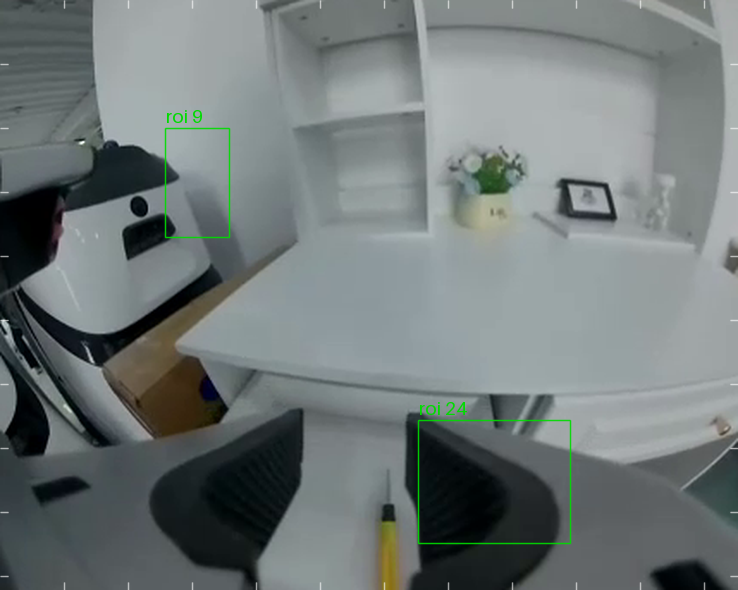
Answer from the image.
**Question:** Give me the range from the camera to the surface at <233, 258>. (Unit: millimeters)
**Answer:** 952 mm

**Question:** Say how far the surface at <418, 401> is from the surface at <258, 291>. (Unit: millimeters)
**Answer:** 278 mm

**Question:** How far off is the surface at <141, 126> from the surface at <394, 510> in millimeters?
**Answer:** 1401 mm

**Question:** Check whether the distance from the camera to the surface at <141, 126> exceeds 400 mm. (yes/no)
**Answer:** Yes

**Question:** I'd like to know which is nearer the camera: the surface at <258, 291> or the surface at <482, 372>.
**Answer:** The surface at <482, 372>

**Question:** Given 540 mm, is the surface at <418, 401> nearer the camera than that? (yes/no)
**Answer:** Yes

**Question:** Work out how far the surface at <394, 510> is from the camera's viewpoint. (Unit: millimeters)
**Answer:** 257 mm

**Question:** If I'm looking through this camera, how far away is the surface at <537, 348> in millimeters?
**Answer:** 226 mm

